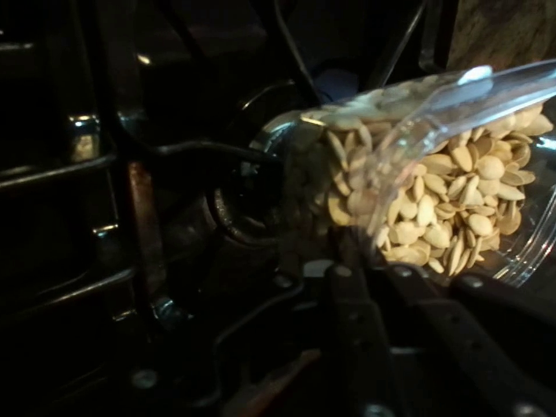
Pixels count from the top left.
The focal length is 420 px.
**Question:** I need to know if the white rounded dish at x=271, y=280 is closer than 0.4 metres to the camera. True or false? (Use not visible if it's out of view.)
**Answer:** not visible

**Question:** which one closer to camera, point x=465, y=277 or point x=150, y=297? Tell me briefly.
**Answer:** Point x=465, y=277.

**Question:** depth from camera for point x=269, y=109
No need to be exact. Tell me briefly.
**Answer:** Roughly 0.25 metres.

